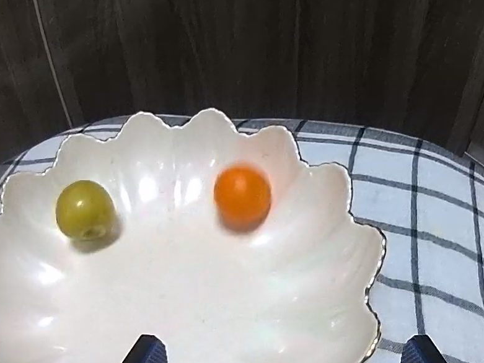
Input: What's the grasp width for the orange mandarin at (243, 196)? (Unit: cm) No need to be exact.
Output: Around 4 centimetres.
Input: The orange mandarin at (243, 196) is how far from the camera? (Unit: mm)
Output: Around 272 millimetres.
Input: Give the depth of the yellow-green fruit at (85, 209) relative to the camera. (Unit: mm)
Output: Around 245 millimetres.
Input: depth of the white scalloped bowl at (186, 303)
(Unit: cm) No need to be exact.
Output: Around 25 centimetres.
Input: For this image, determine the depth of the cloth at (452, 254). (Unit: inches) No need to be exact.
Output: Around 11 inches.
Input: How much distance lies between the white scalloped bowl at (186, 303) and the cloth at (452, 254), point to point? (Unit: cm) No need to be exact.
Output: Around 21 centimetres.
